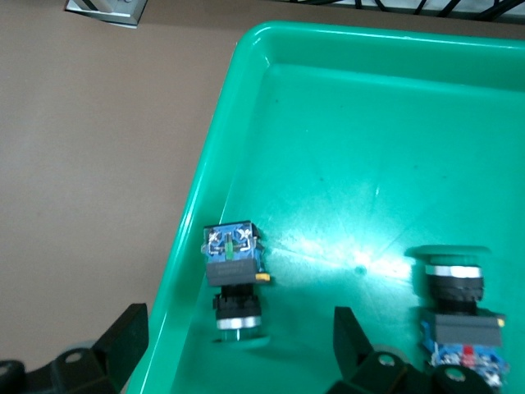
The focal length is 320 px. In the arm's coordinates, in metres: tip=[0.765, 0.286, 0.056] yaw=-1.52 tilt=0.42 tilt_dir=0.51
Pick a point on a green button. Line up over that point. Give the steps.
Green button: at (233, 275)
Going straight down, the gripper lands at: (258, 308)
Offset right in the image: about -0.014 m
Offset up in the image: about 0.020 m
Image right, in the arm's axes = (cos(yaw), sin(yaw)) = (cos(-1.52), sin(-1.52)) = (0.051, -0.999)
Image up, in the arm's axes = (-sin(yaw), cos(yaw)) = (0.999, 0.051)
Move = offset right * image right + offset up * image up = -0.014 * (0.051, -0.999) + 0.020 * (0.999, 0.051) = (0.019, 0.015) m
Goal = tip + move = (0.765, 0.286) + (0.019, 0.015) = (0.784, 0.301) m
Distance to move = sqrt(0.019^2 + 0.015^2) = 0.024 m
Already lined up (within 0.02 m)? 0.024 >= 0.02, so no
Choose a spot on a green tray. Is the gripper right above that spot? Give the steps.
Green tray: at (216, 163)
Going straight down, the gripper lands at: (258, 308)
Offset right in the image: about -0.031 m
Offset up in the image: about 0.099 m
Image right, in the arm's axes = (cos(yaw), sin(yaw)) = (cos(-1.52), sin(-1.52)) = (0.051, -0.999)
Image up, in the arm's axes = (-sin(yaw), cos(yaw)) = (0.999, 0.051)
Move = offset right * image right + offset up * image up = -0.031 * (0.051, -0.999) + 0.099 * (0.999, 0.051) = (0.097, 0.036) m
Goal = tip + move = (0.765, 0.286) + (0.097, 0.036) = (0.862, 0.322) m
Distance to move = sqrt(0.097^2 + 0.036^2) = 0.103 m
Lined up (within 0.02 m)? 0.103 >= 0.02, so no
